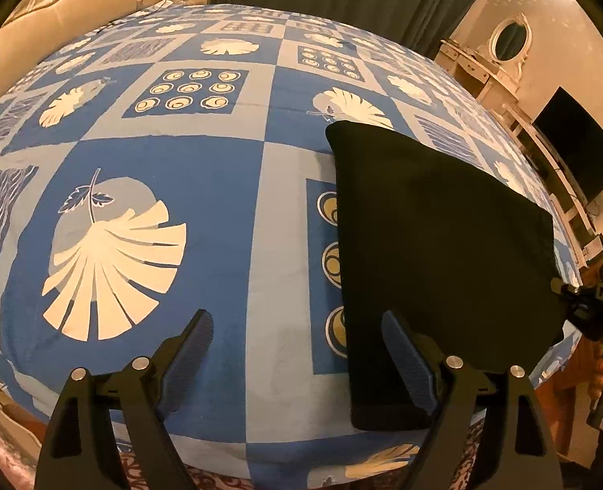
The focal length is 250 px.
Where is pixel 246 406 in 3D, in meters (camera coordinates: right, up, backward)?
(-0.031, -0.092, -0.115)

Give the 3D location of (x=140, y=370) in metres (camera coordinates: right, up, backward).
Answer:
(-0.054, -0.042, -0.062)

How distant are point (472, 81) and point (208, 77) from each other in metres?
2.587

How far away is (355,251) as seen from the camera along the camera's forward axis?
0.160 m

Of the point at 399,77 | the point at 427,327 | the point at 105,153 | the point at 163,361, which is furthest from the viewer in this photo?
the point at 399,77

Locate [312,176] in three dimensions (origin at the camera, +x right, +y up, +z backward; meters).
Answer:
(0.010, 0.063, -0.218)

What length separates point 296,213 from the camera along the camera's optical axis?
0.191m

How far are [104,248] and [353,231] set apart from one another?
181mm

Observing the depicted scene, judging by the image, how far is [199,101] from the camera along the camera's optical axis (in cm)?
24.8

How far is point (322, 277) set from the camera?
0.169 m

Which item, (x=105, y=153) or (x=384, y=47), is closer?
(x=105, y=153)

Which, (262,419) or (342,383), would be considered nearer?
(262,419)

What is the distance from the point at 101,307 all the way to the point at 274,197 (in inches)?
6.08

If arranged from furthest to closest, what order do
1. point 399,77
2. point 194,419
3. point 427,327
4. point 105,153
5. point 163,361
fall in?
point 399,77
point 105,153
point 427,327
point 194,419
point 163,361

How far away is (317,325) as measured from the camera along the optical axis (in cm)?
15.1

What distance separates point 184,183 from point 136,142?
3.57 inches

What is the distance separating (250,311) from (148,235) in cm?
9.1

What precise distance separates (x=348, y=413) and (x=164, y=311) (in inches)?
5.13

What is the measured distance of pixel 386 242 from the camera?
0.161m

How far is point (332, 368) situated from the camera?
0.456 feet

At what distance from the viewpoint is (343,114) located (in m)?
0.300

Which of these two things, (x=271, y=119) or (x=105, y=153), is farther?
(x=271, y=119)

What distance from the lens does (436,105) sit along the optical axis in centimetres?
49.0
